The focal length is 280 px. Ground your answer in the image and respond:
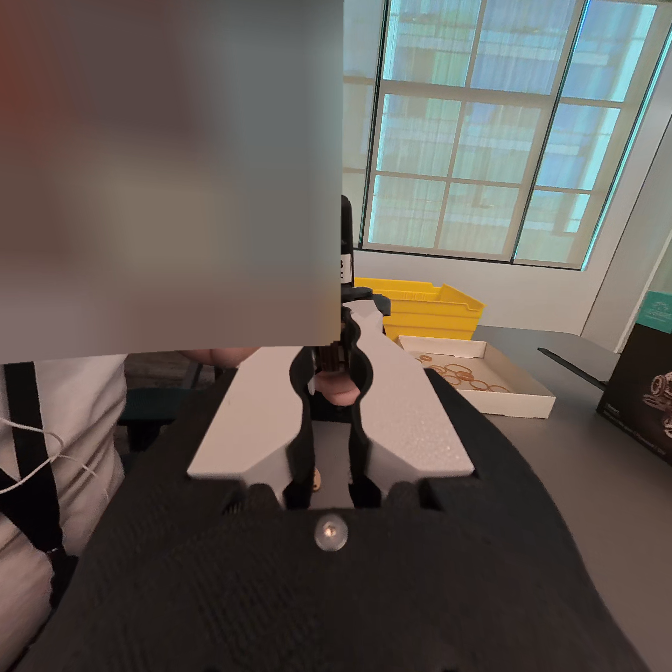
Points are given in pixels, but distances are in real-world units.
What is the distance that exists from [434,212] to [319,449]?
2925 millimetres

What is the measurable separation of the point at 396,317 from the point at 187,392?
0.417m

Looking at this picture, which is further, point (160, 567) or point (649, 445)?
point (649, 445)

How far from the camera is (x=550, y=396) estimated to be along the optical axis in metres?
0.358

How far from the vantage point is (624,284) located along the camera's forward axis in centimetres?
260.1

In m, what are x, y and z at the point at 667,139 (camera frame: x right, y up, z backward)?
(2.767, 1.644, -2.355)

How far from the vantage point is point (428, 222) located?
275.2 cm

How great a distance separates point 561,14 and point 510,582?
12.406ft

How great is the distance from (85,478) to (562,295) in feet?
12.097

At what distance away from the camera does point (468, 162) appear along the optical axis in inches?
101.39

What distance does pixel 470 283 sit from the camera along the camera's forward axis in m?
2.866

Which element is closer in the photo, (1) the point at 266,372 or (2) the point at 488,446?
(2) the point at 488,446

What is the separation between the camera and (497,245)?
2.803m

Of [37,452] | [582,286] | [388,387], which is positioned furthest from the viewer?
[582,286]

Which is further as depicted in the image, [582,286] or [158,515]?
[582,286]

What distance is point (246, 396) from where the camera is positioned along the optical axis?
8.4 cm

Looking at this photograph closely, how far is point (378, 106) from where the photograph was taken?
8.058ft

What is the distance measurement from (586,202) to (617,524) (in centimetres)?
351.9

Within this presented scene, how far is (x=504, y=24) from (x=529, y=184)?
122.8 centimetres

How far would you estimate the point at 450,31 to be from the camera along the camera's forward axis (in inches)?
89.39

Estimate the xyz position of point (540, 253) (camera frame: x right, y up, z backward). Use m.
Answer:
(2.047, 0.821, -2.821)

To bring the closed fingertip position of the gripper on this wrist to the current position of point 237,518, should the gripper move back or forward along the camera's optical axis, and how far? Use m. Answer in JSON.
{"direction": "back", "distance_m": 0.101}

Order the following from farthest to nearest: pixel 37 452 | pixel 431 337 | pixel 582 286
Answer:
pixel 582 286, pixel 431 337, pixel 37 452

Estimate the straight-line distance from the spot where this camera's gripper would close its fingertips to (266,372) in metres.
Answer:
0.069

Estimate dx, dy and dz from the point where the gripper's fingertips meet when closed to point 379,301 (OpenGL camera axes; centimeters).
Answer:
(3.6, 1.4, -7.0)

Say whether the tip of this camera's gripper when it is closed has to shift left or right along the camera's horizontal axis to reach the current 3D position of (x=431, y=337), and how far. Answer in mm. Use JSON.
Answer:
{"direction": "right", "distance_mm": 178}

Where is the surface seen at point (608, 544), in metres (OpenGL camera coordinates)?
(0.212, -0.162, -0.220)
